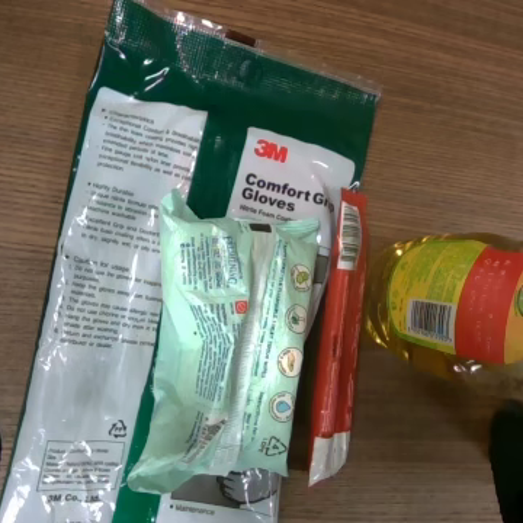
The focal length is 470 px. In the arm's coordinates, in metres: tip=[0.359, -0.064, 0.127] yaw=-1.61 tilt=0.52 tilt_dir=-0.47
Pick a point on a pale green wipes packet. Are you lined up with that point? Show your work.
Pale green wipes packet: pixel (238, 263)
Where the gripper would land: (186, 345)
Error right in the picture: about 0.020 m
Error up in the picture: about 0.034 m
Picture right, in the arm's axes = (cos(yaw), sin(yaw)) = (cos(-1.61), sin(-1.61)) = (-0.039, -0.999)
Picture up, in the arm's axes = (-sin(yaw), cos(yaw)) = (0.999, -0.039)
Move = error right * picture right + error up * picture up = 0.020 * (-0.039, -0.999) + 0.034 * (0.999, -0.039) = (0.033, -0.021) m
Target = tip + move = (0.359, -0.064) + (0.033, -0.021) = (0.392, -0.085) m
Length of the move = sqrt(0.033^2 + (-0.021)^2) = 0.039 m
Lined up (within 0.02 m)? 0.039 >= 0.02, so no
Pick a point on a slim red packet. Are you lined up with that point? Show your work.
Slim red packet: pixel (336, 371)
Where the gripper would land: (186, 345)
Error right in the picture: about 0.076 m
Error up in the picture: about -0.018 m
Picture right, in the arm's axes = (cos(yaw), sin(yaw)) = (cos(-1.61), sin(-1.61)) = (-0.039, -0.999)
Picture up, in the arm's axes = (-sin(yaw), cos(yaw)) = (0.999, -0.039)
Move = error right * picture right + error up * picture up = 0.076 * (-0.039, -0.999) + (-0.018) * (0.999, -0.039) = (-0.021, -0.075) m
Target = tip + move = (0.359, -0.064) + (-0.021, -0.075) = (0.338, -0.139) m
Length of the move = sqrt((-0.021)^2 + (-0.075)^2) = 0.078 m
Lined up (within 0.02 m)? 0.078 >= 0.02, so no
